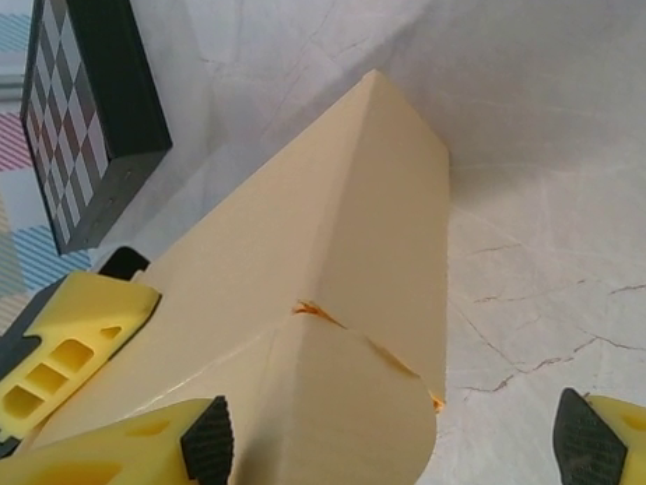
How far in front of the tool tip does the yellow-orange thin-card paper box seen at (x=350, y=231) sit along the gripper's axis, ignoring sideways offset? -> Roughly 4.2 cm.
